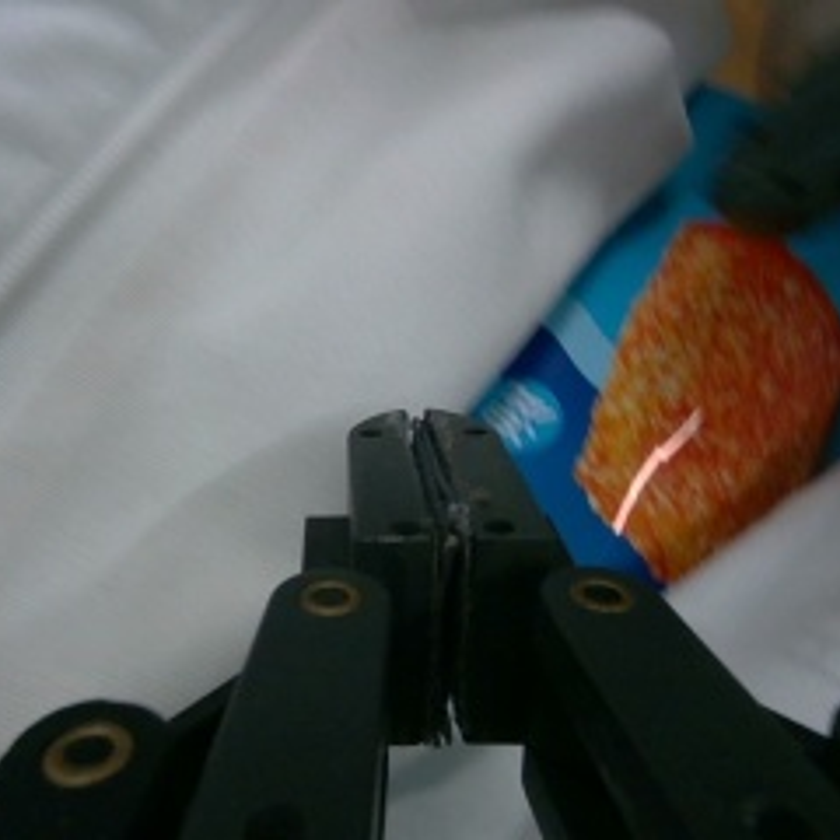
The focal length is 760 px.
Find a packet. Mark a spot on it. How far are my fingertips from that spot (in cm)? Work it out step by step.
Where the fingertips would meet: at (426, 463), depth ≈ 11.2 cm
Packet: at (698, 379), depth ≈ 15.1 cm
Ahead = object depth - fingertip depth = 15.1 - 11.2 = 3.9 cm
Right of the fingertips ≈ 5.8 cm
Down from the fingertips ≈ -1.4 cm
Distance = sqrt(ahead^2 + right^2 + down^2) = sqrt(3.9^2 + 5.8^2 + (-1.4)^2) = 7.1 cm
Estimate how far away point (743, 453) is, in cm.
15.0
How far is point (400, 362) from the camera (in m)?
0.12
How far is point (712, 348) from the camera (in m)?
0.15
